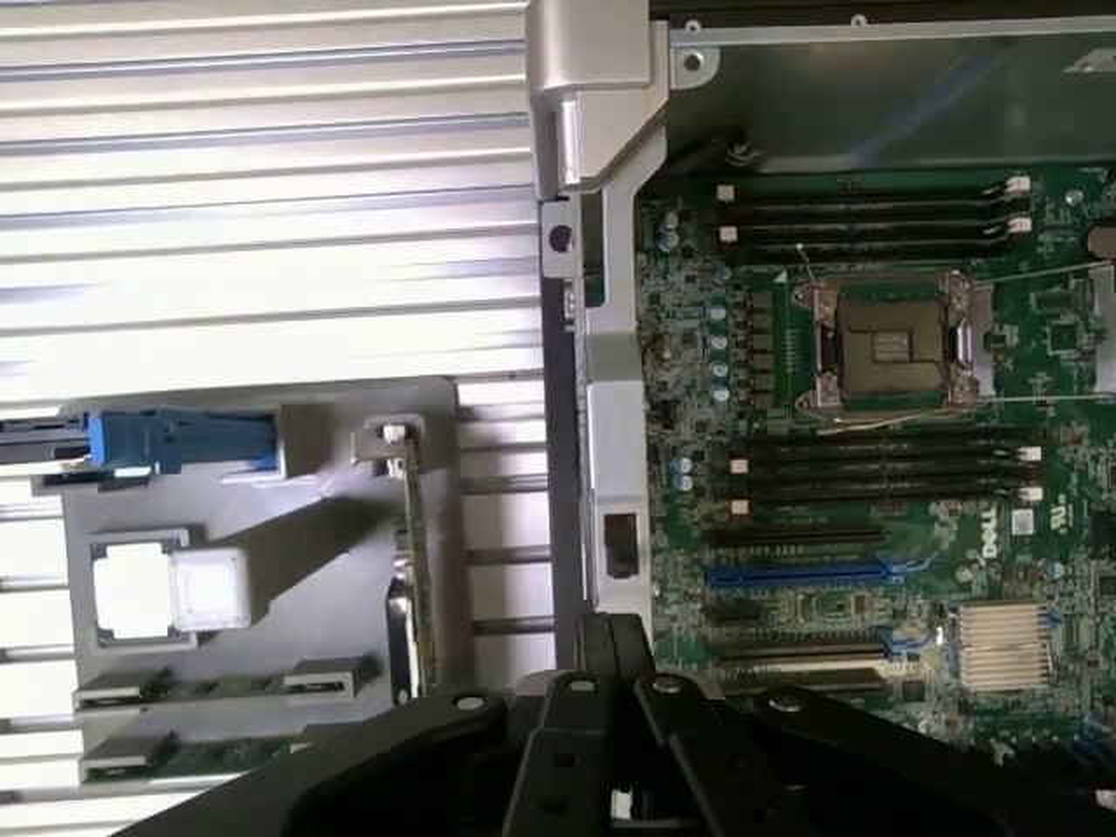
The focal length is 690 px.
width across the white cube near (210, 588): 2.8 cm
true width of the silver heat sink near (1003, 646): 4.3 cm
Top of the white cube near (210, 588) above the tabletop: 14.7 cm
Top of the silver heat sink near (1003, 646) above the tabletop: 2.9 cm
